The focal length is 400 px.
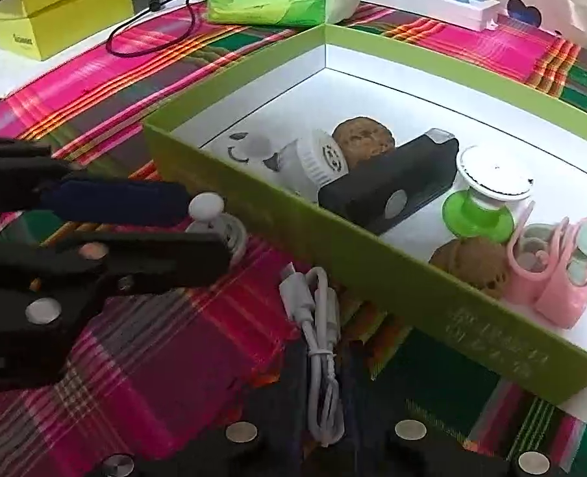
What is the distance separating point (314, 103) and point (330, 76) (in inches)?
1.49

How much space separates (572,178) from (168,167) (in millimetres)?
211

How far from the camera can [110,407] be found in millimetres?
120

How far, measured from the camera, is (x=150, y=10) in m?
0.434

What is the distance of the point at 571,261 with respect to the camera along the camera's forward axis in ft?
0.406

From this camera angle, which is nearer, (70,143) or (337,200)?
(337,200)

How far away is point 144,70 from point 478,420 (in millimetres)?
330

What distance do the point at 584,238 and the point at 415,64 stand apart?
0.145 m

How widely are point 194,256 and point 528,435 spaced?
0.124 metres

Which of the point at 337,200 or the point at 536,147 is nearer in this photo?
the point at 337,200

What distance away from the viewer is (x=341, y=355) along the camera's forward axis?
112 millimetres

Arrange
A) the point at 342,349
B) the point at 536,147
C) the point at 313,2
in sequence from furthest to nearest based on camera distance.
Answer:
the point at 313,2 → the point at 536,147 → the point at 342,349

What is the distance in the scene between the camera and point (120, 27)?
1.303ft

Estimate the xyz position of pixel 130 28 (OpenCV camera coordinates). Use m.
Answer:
(-0.190, -0.240, 0.386)

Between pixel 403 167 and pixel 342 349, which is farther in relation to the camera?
pixel 403 167

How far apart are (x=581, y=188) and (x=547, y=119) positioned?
0.042 m

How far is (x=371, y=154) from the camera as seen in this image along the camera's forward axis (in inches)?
6.64

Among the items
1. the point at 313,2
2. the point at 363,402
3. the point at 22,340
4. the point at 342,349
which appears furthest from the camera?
the point at 313,2

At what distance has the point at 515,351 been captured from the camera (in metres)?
0.104

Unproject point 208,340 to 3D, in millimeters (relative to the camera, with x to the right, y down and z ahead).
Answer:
(-31, 36, 137)

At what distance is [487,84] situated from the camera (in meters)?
0.195

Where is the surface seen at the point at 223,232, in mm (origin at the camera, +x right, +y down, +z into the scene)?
(-26, -2, 148)

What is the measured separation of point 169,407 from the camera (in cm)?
12.1
